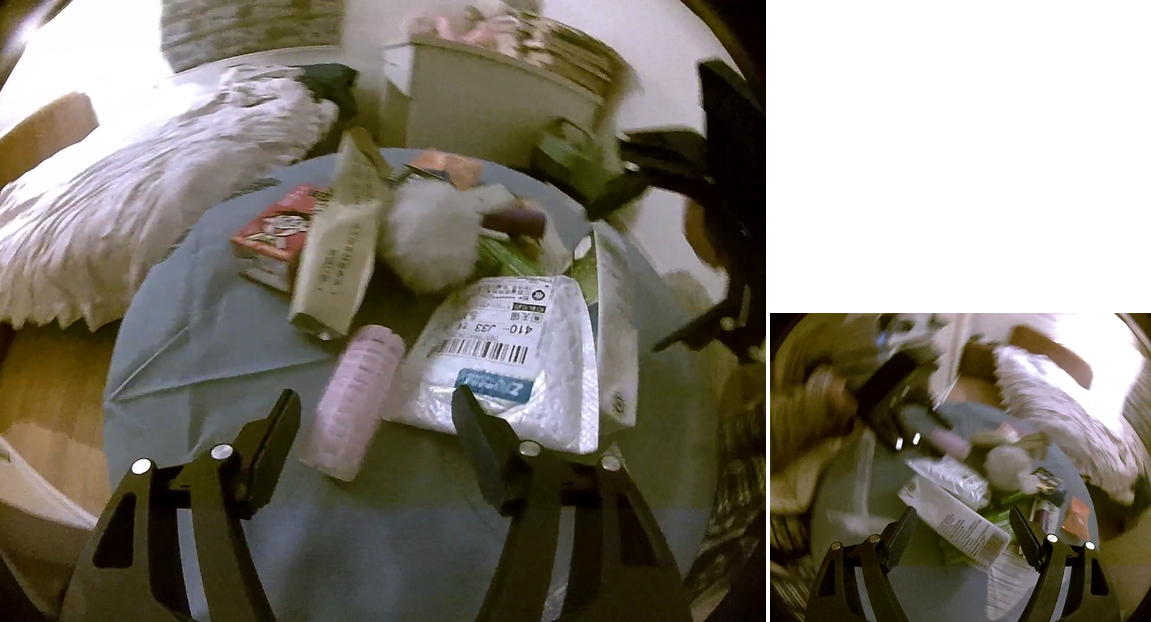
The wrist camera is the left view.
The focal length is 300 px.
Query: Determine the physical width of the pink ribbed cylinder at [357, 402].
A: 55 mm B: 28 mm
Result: B
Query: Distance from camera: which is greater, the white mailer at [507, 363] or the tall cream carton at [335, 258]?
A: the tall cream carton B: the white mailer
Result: A
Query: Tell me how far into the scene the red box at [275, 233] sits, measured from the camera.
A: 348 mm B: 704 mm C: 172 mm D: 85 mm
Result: C
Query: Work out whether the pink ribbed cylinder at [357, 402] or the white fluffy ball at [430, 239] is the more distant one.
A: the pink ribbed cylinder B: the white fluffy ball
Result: B
